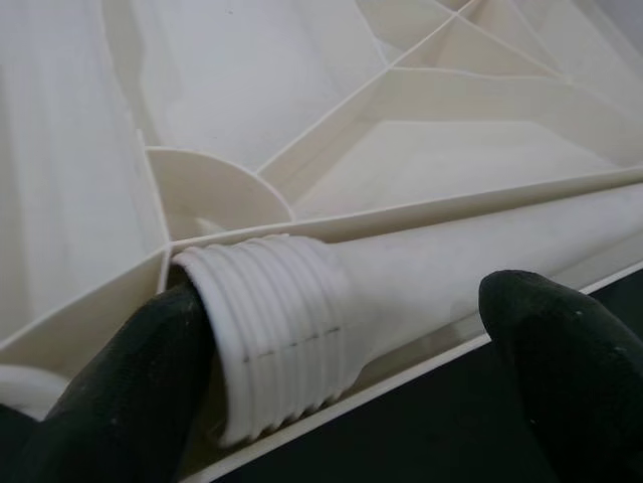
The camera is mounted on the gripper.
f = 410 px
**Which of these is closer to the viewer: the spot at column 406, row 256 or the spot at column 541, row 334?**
the spot at column 541, row 334

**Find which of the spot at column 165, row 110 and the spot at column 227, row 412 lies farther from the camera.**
the spot at column 165, row 110

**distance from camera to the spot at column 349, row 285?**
9.2 centimetres

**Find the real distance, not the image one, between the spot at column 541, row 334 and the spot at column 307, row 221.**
6.6 centimetres

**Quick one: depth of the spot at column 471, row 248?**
13.4 centimetres

